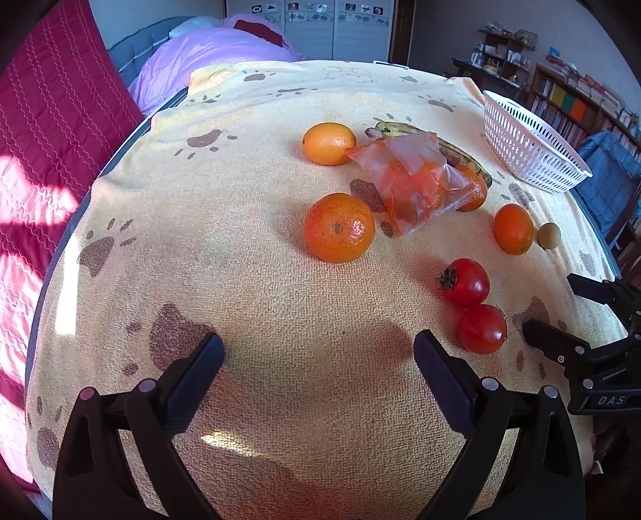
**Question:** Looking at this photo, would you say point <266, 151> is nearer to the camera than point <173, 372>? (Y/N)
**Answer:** N

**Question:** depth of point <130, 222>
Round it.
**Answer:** 16 cm

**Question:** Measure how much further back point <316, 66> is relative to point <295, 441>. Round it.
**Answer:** 31 cm

